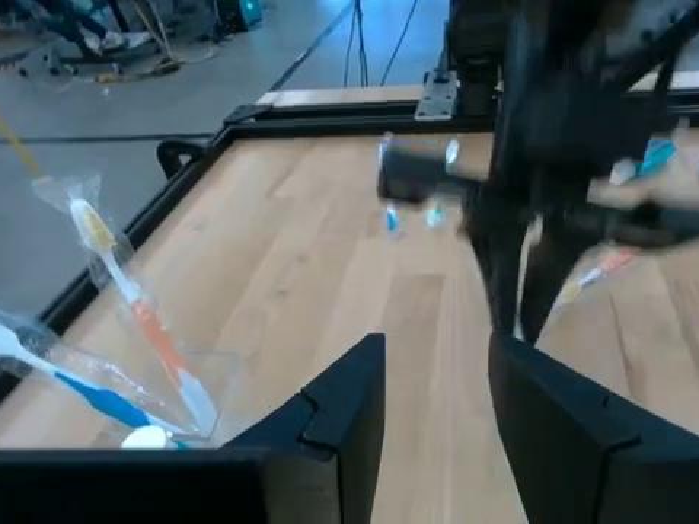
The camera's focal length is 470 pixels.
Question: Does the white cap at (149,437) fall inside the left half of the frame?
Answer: yes

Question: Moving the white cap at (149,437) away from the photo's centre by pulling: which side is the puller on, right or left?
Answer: left

